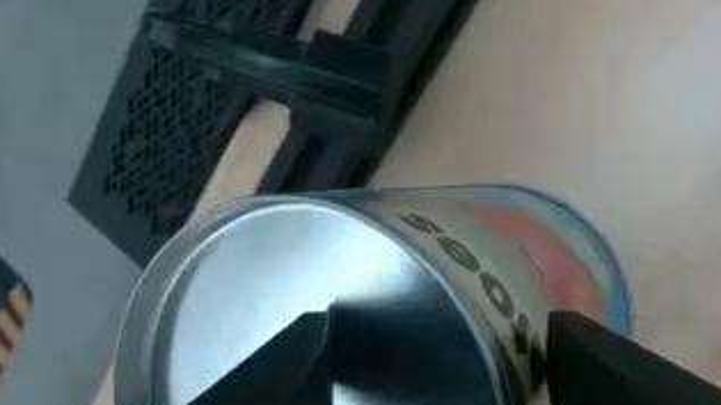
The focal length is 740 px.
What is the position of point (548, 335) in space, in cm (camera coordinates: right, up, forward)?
(2.8, -2.0, 11.1)

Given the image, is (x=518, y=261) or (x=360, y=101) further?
(x=360, y=101)

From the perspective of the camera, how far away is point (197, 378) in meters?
0.112

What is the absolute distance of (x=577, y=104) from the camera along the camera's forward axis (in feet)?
0.582

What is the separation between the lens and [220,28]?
0.184 m

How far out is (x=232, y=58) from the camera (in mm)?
180

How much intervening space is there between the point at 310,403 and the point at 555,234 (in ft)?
0.257

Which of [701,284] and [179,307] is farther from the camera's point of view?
[701,284]

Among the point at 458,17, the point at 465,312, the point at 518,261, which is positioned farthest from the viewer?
the point at 458,17

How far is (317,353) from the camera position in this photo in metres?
0.091

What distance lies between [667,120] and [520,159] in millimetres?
35

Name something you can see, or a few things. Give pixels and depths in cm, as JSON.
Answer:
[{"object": "blue-labelled can", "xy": [241, 294], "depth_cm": 10.8}]

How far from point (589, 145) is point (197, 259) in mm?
105

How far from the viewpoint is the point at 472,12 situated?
7.39 inches

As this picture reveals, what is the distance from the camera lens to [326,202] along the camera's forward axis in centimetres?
9.9

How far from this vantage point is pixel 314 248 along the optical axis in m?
0.103

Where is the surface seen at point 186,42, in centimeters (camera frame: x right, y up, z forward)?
(-4.3, 3.9, 18.4)
